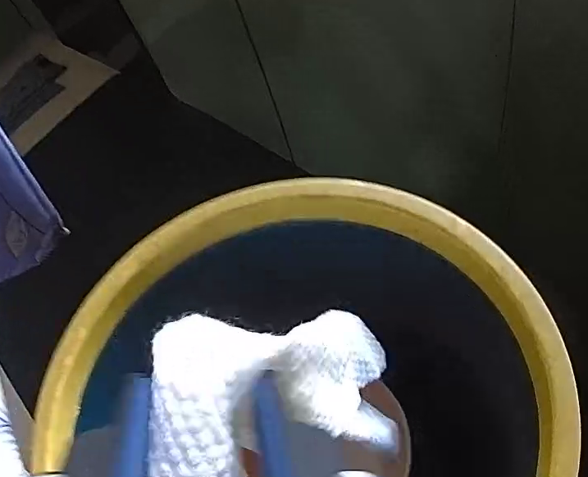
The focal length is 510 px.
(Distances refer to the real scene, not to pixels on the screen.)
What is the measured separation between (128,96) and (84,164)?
244mm

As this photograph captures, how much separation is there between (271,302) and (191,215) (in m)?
0.070

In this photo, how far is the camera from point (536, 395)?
0.175 m

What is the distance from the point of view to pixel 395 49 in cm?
53.4

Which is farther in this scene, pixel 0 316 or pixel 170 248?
pixel 0 316

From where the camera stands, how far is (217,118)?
43.87 inches

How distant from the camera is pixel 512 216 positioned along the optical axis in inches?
24.06

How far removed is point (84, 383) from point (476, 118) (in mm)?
477

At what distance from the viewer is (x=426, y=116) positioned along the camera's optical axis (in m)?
0.592

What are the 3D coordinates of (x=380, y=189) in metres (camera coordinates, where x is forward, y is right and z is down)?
(0.231, 0.040, -0.022)

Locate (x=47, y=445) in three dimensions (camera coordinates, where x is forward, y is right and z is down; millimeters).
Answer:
(194, -108, 93)

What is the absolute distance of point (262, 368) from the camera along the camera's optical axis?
0.121 meters

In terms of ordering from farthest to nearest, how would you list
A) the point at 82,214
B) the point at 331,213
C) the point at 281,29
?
the point at 82,214 → the point at 281,29 → the point at 331,213

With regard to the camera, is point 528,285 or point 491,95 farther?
point 491,95

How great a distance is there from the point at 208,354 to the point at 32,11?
1.707m

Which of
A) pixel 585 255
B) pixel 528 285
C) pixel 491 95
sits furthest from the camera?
pixel 585 255

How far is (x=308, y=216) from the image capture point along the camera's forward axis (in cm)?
24.1

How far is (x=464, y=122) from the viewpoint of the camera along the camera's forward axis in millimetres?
547

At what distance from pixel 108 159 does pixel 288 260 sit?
1.069m

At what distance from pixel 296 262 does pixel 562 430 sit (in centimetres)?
15.3

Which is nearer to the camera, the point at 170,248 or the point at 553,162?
the point at 170,248

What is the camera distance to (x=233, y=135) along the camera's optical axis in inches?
44.62

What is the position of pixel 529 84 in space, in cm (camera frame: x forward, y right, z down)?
(43.0, 22.9, -14.5)
